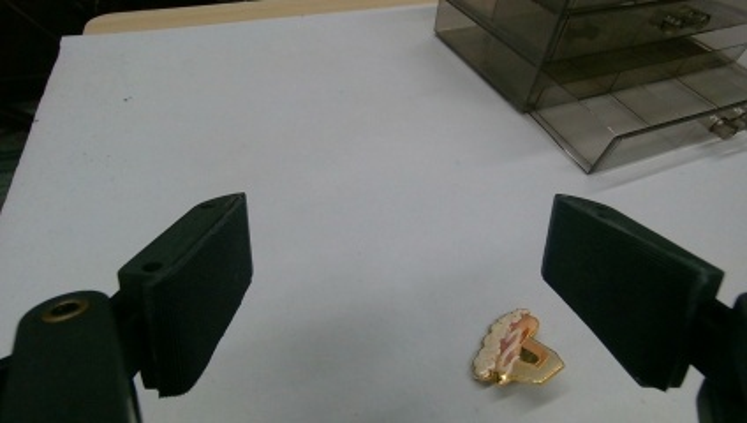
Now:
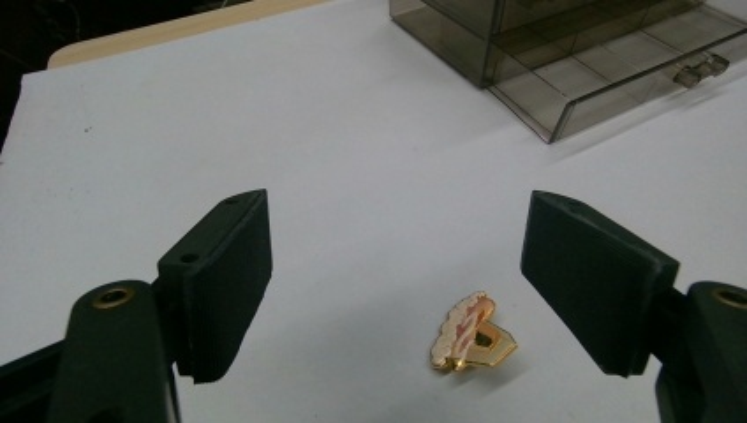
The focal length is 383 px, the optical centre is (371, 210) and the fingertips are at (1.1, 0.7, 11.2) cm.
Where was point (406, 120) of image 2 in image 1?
[447, 134]
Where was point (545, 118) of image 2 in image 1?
[585, 150]
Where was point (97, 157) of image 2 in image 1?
[135, 128]
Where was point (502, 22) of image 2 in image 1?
[556, 50]
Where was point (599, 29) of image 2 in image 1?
[638, 72]
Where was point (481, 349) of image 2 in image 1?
[527, 365]
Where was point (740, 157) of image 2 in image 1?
out of view
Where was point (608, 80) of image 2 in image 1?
[645, 121]
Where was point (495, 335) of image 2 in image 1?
[541, 353]
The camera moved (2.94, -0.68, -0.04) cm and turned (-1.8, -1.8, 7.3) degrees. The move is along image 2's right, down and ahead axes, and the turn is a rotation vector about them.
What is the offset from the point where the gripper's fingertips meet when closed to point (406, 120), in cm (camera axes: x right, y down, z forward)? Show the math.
Same point in image 1: (447, 134)
Lens distortion: small
With the camera's turn undone = (447, 134) rotated by (1.8, 1.8, -7.3) degrees = (449, 111)
Disparity in x = 449 - 406 = 43 px
Pixels from centre = 449 - 371 = 78 px
Depth = (focal length * move right - pixels from centre * move ahead) / disparity = (383 * 2.94 - 78 * (-0.04)) / 43 = (1126.02 - (-3.12)) / 43 = 1129.14 / 43 = 26.3 cm
Right of the camera = (x - centre x) * depth / focal length = (406 - 371) * 26.3 / 383 = 2.4 cm
Down from the camera = (y - centre y) * depth / focal length = (120 - 210) * 26.3 / 383 = -6.2 cm
Offset = (right, down, depth) - fingertips = (2.4, -6.2, 26.3) - (1.1, 0.7, 11.2) = (1.3, -6.9, 15.1) cm
Between the fingers? no
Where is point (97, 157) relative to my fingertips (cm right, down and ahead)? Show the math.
Same point in image 1: (135, 128)
Lens distortion: small
With the camera's turn undone = (135, 128) rotated by (1.8, 1.8, -7.3) degrees = (141, 147)
Disparity in x = 141 - 97 = 44 px
Pixels from centre = 141 - 371 = -230 px
Depth = (focal length * move right - pixels from centre * move ahead) / disparity = (383 * 2.94 - (-230) * (-0.04)) / 44 = (1126.02 - 9.2) / 44 = 1116.82 / 44 = 25.4 cm
Right of the camera: about -18.4 cm
Down from the camera: about -3.6 cm
Offset = (right, down, depth) - fingertips = (-18.4, -3.6, 25.4) - (1.1, 0.7, 11.2) = (-19.5, -4.3, 14.2) cm
Between the fingers? no
